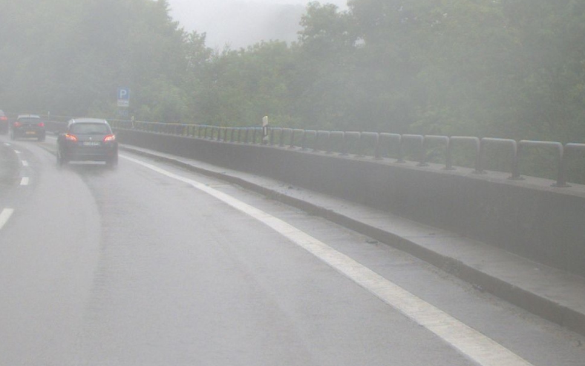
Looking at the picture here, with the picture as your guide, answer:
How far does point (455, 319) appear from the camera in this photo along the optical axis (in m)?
15.7

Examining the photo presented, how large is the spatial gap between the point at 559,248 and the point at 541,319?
11.3 feet

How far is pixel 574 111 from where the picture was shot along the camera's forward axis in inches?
2366

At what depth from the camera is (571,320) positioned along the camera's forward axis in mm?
15167

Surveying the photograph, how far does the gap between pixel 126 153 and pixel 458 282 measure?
4388 centimetres

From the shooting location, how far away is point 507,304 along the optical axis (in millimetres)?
17092

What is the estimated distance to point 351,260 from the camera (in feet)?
73.0

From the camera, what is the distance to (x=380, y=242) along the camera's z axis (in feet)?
83.4

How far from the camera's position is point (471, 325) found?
1535 centimetres

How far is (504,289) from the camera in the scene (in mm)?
17943

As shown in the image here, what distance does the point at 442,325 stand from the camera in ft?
50.5

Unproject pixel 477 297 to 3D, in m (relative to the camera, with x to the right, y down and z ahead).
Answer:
(1.61, 0.99, 18.07)

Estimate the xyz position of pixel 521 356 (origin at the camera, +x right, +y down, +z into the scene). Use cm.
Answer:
(149, 112, 1357)

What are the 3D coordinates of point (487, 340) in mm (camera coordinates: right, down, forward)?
(1361, 1088, 14491)
